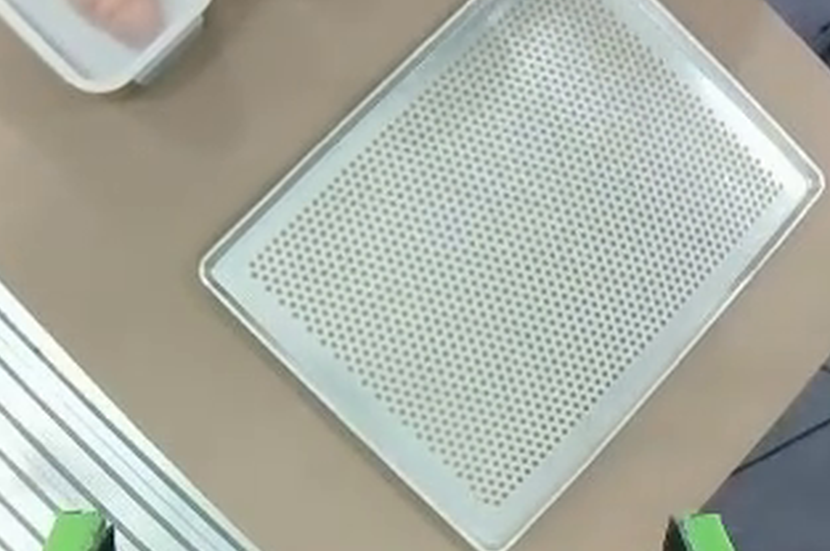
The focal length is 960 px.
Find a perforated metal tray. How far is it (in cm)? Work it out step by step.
Pixel: (483, 268)
Edges: (379, 91), (664, 376)
Size in the image = sqrt((664 - 379)^2 + (376 - 91)^2) = 403 px
True size ≈ 30.4 cm
Distance from the camera = focal length * true size / size in the image = 960 * 30.4 / 403 = 72.4 cm
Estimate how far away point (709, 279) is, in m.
0.717
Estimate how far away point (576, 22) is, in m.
0.730
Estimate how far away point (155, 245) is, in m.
0.692
